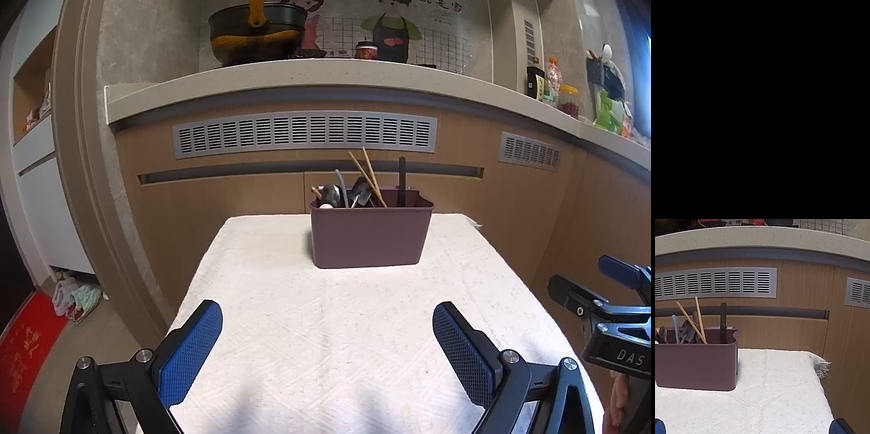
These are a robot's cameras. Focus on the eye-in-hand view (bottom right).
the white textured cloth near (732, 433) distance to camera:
27 centimeters.
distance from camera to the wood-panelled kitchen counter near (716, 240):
44 centimeters.
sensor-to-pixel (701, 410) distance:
31 centimeters.
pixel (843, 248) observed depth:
44 centimeters.
